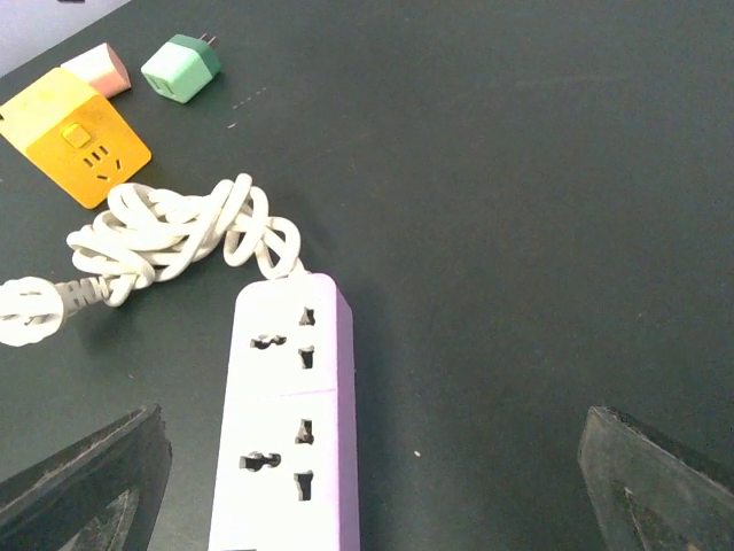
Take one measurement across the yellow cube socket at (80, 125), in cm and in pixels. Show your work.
Actual size ≈ 5.9 cm
Endpoints: (40, 169), (106, 99)
Apparent size = √((106 − 40)² + (169 − 99)²) = 96 px
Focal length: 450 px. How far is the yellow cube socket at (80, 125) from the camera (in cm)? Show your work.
Distance from the camera = focal length × actual size / apparent size = 450 × 5.9 / 96 = 27.7 cm
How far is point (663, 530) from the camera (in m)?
0.077
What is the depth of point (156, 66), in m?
0.340
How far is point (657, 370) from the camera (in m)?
0.185
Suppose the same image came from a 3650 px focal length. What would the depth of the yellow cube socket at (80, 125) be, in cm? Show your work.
Distance from the camera = focal length × actual size / apparent size = 3650 × 5.9 / 96 = 224.3 cm
